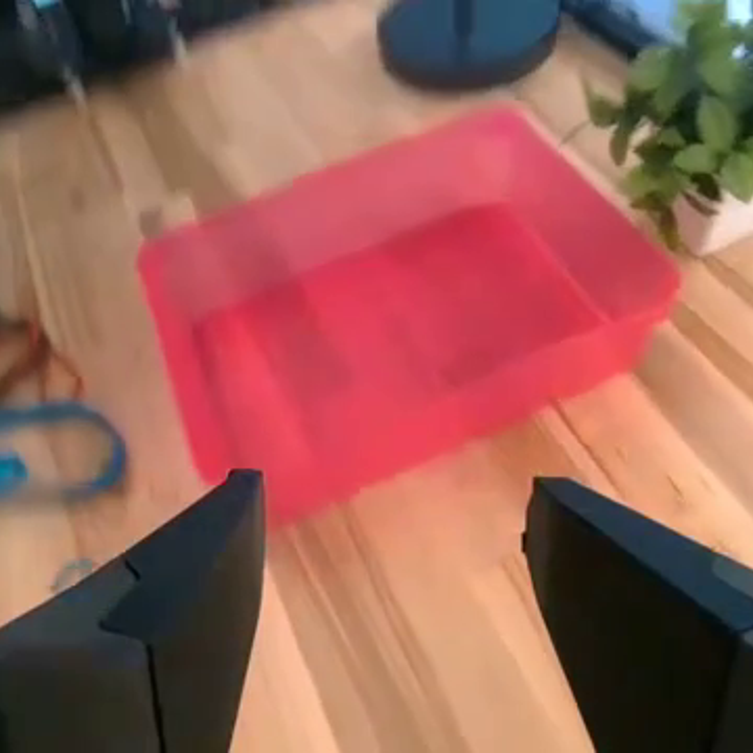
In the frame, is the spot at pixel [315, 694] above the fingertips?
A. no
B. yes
A. no
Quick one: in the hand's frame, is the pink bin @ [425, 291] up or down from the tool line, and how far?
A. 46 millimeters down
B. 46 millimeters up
A. 46 millimeters down
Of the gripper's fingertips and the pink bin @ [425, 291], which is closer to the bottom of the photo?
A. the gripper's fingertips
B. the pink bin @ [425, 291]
A. the gripper's fingertips
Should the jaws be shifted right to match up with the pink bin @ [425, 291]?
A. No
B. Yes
B. Yes
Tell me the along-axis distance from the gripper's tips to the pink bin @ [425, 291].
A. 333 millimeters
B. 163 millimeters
A. 333 millimeters
